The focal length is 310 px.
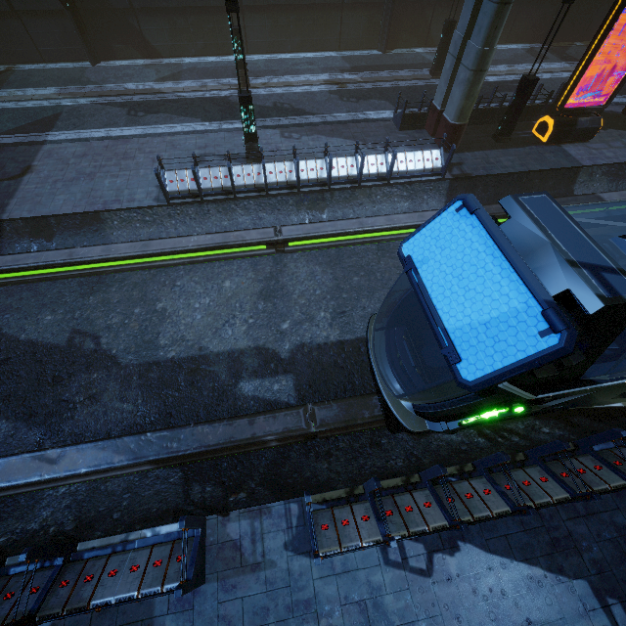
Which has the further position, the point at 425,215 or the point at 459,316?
the point at 425,215

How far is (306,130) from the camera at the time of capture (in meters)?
14.7

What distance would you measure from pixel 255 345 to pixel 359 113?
13.3 metres

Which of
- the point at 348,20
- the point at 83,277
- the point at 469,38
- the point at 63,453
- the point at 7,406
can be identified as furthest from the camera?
the point at 348,20

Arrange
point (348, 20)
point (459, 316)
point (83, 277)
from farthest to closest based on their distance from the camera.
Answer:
point (348, 20), point (83, 277), point (459, 316)

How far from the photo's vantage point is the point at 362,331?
981cm

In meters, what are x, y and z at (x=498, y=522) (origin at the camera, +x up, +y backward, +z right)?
(-4.11, -6.12, 3.63)

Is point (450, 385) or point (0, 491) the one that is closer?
point (450, 385)

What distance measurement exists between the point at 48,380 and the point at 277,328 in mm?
6508

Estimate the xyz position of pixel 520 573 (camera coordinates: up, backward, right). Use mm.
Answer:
(-4743, -5695, 3782)

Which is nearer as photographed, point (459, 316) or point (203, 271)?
point (459, 316)

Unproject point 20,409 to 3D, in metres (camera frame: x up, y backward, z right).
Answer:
(-2.54, -8.27, -7.74)

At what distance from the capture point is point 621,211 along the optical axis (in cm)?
529

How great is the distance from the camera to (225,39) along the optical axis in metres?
19.3

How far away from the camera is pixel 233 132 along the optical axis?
14453 mm

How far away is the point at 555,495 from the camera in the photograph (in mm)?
5781

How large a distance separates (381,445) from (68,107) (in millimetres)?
20885

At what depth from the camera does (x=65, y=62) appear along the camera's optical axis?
1881 cm

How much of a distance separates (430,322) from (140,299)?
9487 mm

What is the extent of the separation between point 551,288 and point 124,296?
11.3 m

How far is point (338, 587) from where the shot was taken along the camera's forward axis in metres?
5.54

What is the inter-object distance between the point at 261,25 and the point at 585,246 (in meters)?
23.5

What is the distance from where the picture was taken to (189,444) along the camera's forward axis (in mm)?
7168
